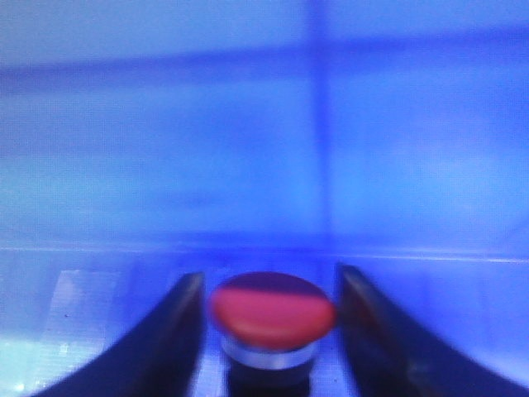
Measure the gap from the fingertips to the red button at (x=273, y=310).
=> 1.4 centimetres
